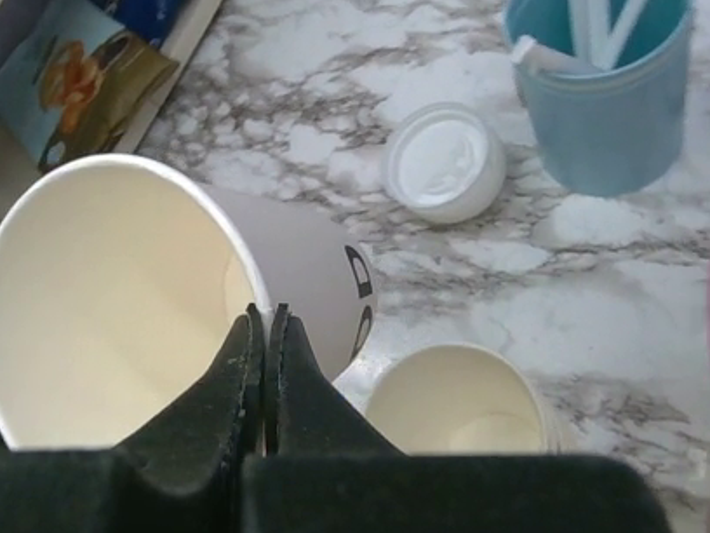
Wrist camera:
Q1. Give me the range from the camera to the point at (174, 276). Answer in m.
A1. 0.210m, roughly.

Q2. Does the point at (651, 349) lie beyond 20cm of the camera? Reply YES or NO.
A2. YES

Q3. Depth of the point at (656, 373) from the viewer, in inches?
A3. 18.8in from the camera.

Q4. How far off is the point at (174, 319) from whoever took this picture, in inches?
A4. The depth is 8.4in.

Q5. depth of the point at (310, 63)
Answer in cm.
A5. I'd estimate 69.1cm.

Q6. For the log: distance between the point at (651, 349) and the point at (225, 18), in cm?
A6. Looks like 56.2cm.

